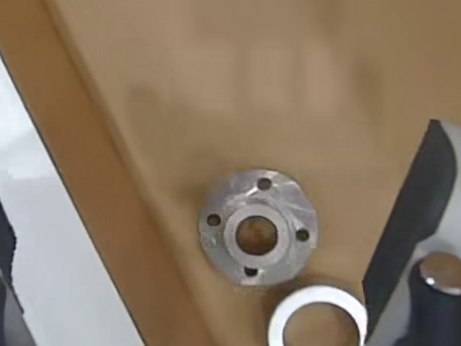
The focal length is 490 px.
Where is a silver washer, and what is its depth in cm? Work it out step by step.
Pixel: (258, 224)
Opposite edges: (200, 242), (316, 215)
Size in the image = √((316 − 200)² + (242 − 215)²) = 119 px
Actual size ≈ 5.5 cm
Depth = focal length × actual size / size in the image = 490 × 5.5 / 119 = 22.6 cm
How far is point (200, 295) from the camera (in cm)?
22.9
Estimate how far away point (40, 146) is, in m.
0.24
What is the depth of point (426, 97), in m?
0.22
